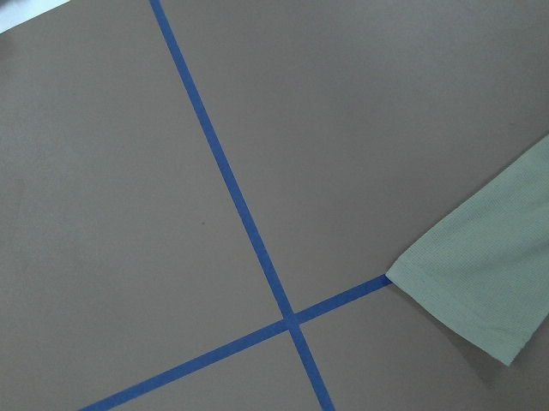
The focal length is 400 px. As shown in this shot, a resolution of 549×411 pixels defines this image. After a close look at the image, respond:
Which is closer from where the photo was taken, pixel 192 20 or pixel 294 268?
pixel 294 268

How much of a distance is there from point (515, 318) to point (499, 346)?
2.9cm

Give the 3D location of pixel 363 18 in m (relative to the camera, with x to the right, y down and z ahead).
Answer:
(0.087, -0.188, 0.394)

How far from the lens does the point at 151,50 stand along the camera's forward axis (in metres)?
0.406

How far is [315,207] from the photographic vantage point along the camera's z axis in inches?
14.28

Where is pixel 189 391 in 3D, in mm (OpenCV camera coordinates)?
(-74, 158, 342)

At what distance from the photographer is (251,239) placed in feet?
1.187

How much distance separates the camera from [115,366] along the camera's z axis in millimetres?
351

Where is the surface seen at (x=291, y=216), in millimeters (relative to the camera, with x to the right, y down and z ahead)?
(15, 8, 363)

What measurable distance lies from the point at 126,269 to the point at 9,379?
5.63 inches

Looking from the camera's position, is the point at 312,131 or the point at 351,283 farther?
the point at 312,131

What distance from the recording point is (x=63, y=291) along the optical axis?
14.46 inches

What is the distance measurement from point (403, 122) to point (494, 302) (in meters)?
0.175

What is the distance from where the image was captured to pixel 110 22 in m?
0.416

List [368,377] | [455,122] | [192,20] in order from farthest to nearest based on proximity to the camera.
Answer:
[192,20]
[455,122]
[368,377]

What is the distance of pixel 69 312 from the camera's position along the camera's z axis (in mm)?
363

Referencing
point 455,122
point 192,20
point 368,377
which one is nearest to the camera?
point 368,377

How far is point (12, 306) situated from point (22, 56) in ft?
0.843

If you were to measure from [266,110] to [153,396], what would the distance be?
27.8cm

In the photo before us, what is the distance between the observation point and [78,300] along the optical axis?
0.364m

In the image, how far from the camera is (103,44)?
0.411m

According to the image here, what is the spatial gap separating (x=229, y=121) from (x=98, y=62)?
0.503 feet
